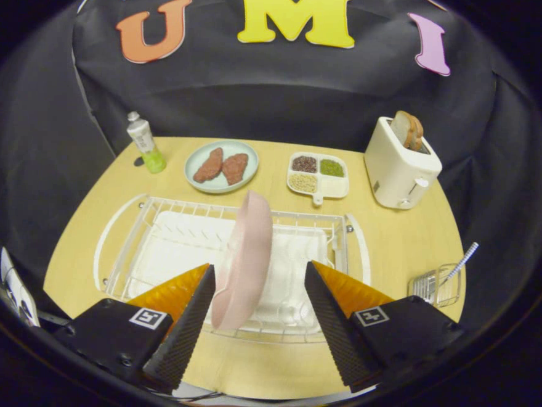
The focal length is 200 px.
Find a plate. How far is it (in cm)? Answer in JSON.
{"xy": [233, 147], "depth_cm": 58.4}
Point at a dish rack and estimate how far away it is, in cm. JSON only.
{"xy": [178, 235], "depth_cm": 39.0}
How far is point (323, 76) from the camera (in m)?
0.483
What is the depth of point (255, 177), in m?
0.517
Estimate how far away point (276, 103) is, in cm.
58.6
